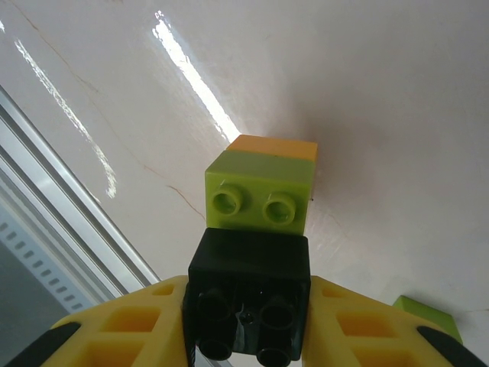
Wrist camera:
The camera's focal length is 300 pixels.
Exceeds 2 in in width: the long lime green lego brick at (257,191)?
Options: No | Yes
No
